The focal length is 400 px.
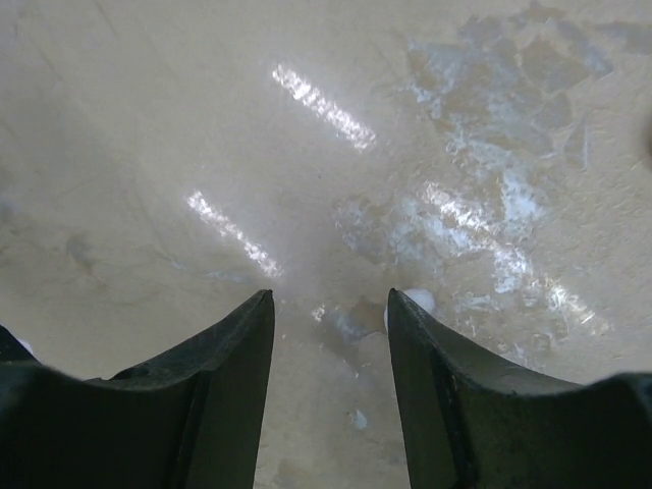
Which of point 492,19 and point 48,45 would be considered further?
point 48,45

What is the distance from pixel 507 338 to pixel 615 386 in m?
0.169

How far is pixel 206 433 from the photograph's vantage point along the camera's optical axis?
0.069 m

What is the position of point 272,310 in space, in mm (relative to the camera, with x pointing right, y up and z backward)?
(-22, -21, -142)

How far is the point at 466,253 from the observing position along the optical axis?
19.2 cm

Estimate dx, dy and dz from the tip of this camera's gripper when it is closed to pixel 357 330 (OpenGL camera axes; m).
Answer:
(0.013, -0.022, -0.053)

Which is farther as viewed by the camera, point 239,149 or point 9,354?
point 9,354

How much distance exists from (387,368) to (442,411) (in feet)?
0.425

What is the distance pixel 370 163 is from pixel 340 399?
0.395ft

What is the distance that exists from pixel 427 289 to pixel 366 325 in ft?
0.115

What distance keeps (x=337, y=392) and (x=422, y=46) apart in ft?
0.580

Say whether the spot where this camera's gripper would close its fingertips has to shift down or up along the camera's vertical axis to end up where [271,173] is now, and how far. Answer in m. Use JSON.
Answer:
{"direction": "up", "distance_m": 0.058}

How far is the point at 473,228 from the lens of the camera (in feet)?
0.625

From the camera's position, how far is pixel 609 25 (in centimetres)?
17.8

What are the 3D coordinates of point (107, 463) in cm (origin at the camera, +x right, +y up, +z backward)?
(-2.6, -2.4, -4.6)

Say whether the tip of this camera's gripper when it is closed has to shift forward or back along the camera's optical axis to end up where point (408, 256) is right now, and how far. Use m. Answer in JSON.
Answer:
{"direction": "forward", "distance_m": 0.047}

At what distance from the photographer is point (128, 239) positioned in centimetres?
22.3

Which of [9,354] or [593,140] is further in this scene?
[9,354]

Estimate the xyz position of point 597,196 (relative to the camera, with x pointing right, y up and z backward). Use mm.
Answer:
(120, 25, -181)

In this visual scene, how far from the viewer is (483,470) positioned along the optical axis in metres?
0.062

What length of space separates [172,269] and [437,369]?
0.177m

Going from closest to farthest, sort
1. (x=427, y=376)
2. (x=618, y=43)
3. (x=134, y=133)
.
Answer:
1. (x=427, y=376)
2. (x=618, y=43)
3. (x=134, y=133)

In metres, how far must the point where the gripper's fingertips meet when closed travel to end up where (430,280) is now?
0.066

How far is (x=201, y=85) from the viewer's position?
0.700ft

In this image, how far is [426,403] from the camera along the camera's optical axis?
0.087 metres

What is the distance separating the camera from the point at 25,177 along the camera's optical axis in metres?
0.235

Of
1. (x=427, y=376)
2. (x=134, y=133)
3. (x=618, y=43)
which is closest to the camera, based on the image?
(x=427, y=376)
